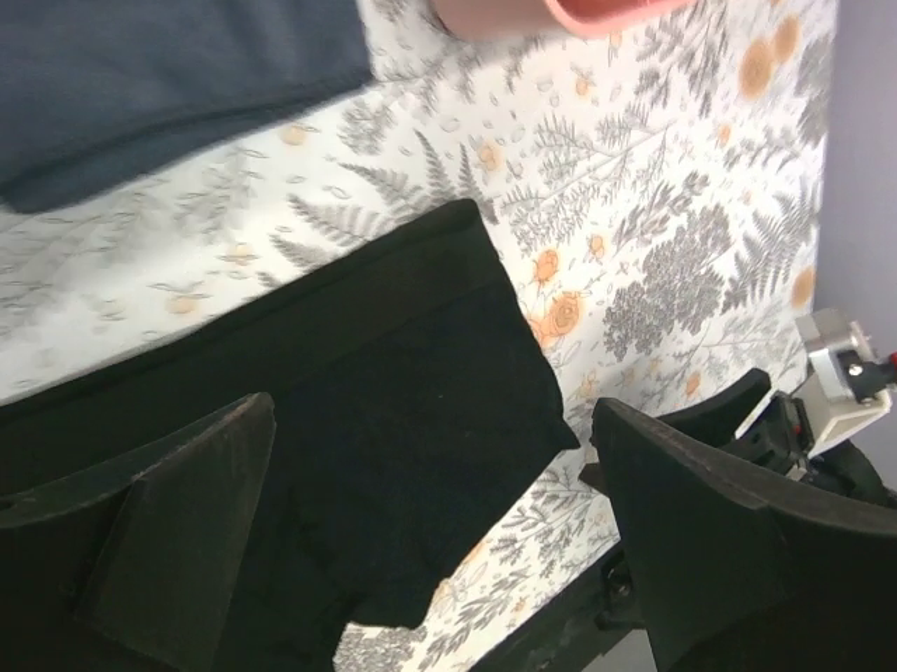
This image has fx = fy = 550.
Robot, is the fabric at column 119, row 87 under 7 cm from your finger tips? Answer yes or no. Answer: No.
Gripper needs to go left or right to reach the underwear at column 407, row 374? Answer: Left.
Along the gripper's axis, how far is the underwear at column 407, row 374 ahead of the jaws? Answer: 0.098 m.
